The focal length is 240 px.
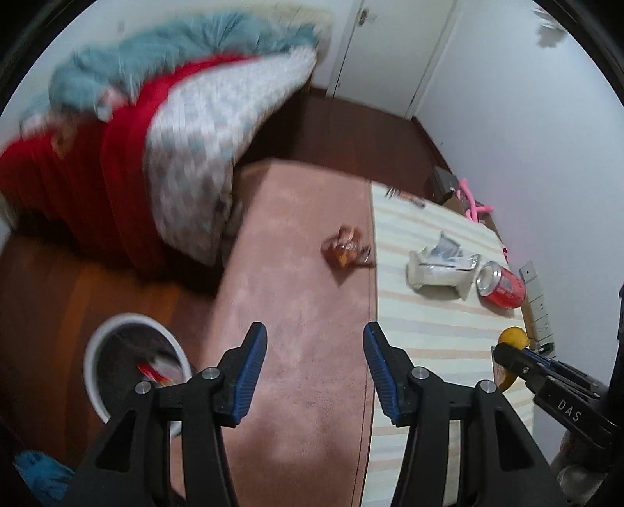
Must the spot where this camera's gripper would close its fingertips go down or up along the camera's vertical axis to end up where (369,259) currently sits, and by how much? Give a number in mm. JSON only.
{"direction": "up", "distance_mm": 43}

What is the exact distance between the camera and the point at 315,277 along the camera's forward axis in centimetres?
31.4

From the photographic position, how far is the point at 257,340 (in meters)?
0.11

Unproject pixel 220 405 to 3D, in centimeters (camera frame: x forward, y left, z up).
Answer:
(6.9, 3.3, -4.9)

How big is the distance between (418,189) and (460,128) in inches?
27.03

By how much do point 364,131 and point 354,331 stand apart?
5.905 ft

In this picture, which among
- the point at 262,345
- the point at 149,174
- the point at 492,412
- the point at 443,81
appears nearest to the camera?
the point at 492,412

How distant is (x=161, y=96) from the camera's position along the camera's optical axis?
460 millimetres

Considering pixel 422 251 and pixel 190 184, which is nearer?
pixel 422 251

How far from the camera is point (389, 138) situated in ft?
5.54

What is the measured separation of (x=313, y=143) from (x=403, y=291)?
1.29 m

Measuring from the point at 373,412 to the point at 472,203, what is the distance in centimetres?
120.1

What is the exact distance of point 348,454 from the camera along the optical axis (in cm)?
20.1

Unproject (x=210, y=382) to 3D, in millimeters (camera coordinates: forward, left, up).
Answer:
(76, 39, -44)

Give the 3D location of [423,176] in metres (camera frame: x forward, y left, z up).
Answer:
(1.471, -0.772, 0.620)

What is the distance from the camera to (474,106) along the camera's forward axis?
111.2 cm

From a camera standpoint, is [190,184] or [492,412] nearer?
[492,412]

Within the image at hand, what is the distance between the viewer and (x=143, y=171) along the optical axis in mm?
396

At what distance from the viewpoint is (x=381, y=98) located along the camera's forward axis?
6.381ft

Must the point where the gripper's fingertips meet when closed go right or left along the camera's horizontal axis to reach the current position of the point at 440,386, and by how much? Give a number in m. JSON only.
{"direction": "right", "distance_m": 0.043}

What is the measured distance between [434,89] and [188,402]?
8.431 feet

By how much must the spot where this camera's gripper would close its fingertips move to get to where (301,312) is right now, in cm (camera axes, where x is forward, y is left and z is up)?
(15.3, 1.4, -2.3)

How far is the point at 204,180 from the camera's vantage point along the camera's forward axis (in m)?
0.41

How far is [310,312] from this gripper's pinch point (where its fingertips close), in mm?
157

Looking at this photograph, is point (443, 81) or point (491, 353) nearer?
point (491, 353)

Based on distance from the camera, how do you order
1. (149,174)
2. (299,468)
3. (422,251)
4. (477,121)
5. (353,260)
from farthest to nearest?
(477,121) > (149,174) > (422,251) > (353,260) > (299,468)

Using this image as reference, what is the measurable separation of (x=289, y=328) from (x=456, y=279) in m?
0.25
